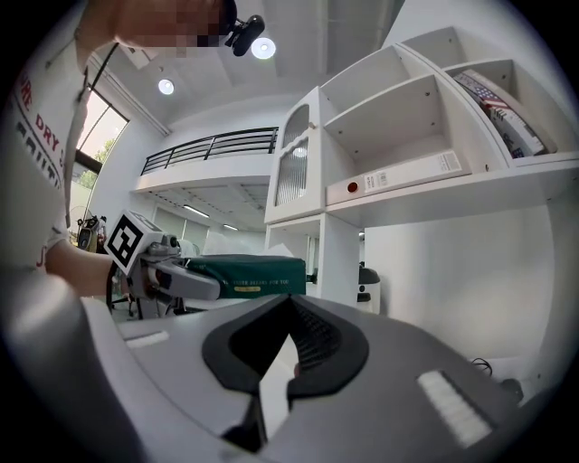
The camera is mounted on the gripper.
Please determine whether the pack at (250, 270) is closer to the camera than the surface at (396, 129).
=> Yes
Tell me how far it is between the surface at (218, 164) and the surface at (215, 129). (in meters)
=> 1.560
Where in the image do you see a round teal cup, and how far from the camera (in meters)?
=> Not in the image
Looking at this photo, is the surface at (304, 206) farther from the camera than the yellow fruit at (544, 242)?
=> Yellow fruit not visible
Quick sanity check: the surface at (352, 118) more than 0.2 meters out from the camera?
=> Yes
